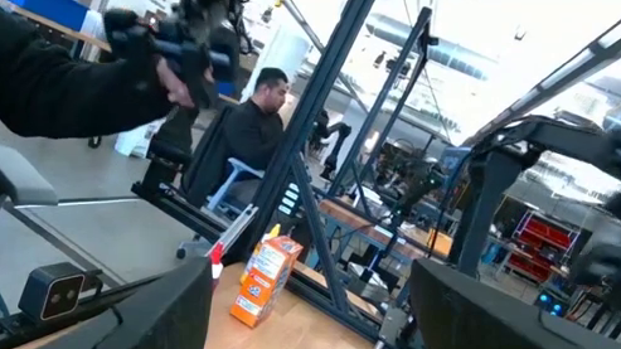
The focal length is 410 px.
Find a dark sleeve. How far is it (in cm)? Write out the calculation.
Location: (59, 97)
Opposite edges: (16, 132), (56, 47)
Apparent size = √((56 − 16)² + (132 − 47)²) = 94 px
Physical size ≈ 12.8 cm
Depth = focal length × physical size / apparent size = 410 × 12.8 / 94 = 55.8 cm
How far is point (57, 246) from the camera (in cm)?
216.7
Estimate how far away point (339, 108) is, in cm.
460.0
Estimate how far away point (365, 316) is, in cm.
77.4
